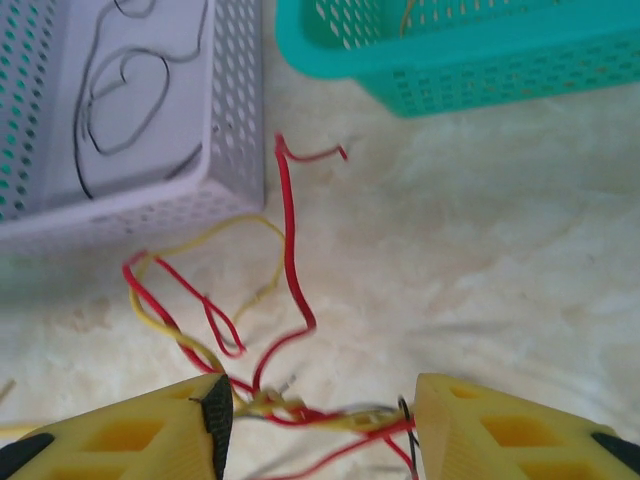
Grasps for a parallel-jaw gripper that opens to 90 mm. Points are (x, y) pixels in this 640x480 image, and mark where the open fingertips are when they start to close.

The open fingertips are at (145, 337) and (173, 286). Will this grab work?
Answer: Yes

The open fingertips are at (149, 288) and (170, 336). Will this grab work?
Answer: No

